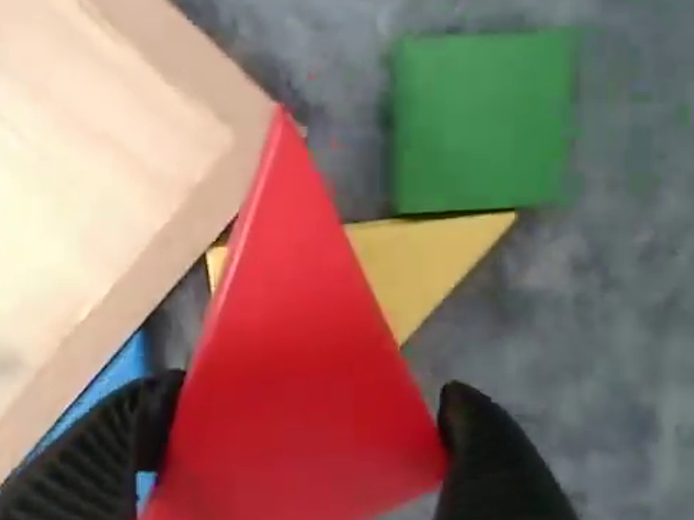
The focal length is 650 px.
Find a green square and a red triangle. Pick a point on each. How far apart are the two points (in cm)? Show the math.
Green square: at (480, 101), depth ~ 13.5 cm
Red triangle: at (305, 434), depth ~ 11.5 cm
Difference across the image ~ 7.4 cm
Depth difference = 13.5 - 11.5 = 2.0 cm
Distance = sqrt(difference across the image**2 + depth difference**2) = sqrt(7.4**2 + 2.0**2) = 7.7 cm
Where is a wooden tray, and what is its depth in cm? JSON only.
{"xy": [29, 144], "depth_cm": 14.2}
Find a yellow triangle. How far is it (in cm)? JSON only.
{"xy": [413, 259], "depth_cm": 14.2}
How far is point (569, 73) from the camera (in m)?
0.135
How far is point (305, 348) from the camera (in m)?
0.110
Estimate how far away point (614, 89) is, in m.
0.146
